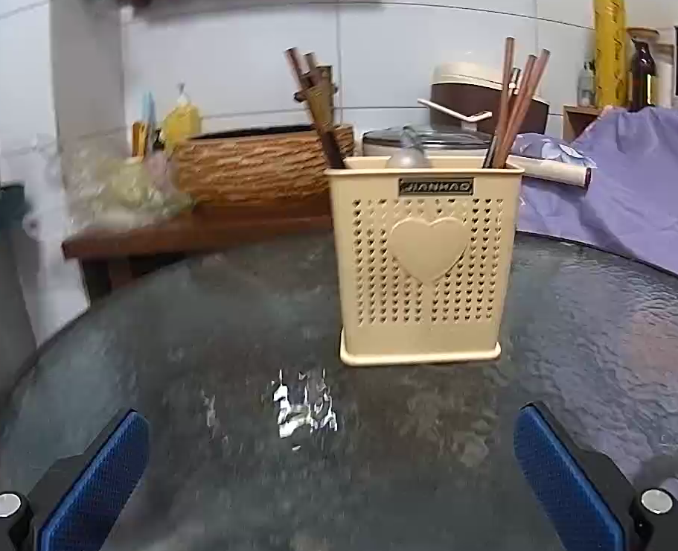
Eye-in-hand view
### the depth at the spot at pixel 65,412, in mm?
The spot at pixel 65,412 sits about 302 mm away.

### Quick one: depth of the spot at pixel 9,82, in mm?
Around 674 mm.

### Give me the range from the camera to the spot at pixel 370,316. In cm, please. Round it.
Its depth is about 35 cm.

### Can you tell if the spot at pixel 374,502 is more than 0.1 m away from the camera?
yes

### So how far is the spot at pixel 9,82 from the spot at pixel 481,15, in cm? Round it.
approx 120 cm

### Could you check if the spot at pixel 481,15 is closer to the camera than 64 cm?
no

